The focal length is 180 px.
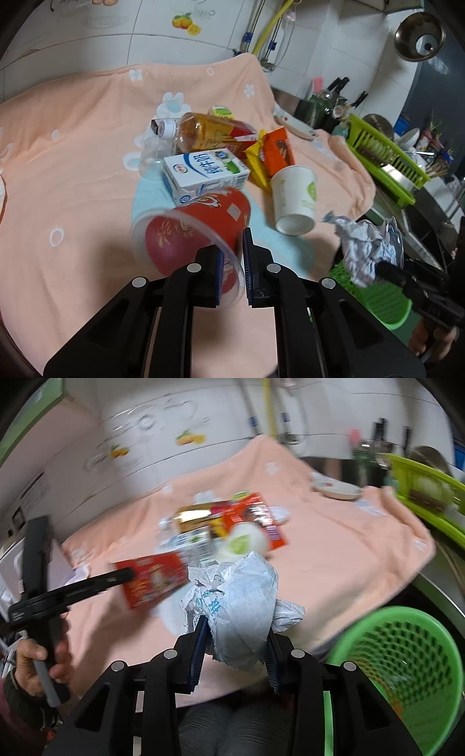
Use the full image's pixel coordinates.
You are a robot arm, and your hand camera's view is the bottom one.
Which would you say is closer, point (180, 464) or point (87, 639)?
point (87, 639)

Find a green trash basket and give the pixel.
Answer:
[407,657]

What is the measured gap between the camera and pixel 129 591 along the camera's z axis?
0.22 m

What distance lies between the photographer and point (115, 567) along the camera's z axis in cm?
19.8

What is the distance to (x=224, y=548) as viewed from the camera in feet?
0.76

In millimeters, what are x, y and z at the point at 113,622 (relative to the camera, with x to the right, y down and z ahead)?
(-203, 82, 253)

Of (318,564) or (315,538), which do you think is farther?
(315,538)

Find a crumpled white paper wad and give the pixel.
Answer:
[241,599]

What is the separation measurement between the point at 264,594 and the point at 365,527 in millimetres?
311

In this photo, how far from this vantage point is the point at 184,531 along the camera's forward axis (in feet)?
1.15

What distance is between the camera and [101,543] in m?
0.49

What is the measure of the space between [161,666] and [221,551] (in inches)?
7.13

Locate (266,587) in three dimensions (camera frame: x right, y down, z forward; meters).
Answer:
(0.022, 0.008, 0.112)

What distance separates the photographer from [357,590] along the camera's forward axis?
0.22m

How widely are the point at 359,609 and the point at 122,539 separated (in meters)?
0.68

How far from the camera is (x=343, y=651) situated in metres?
0.17

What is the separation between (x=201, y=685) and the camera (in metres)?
0.19

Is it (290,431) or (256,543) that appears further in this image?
(290,431)

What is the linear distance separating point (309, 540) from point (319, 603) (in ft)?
0.46
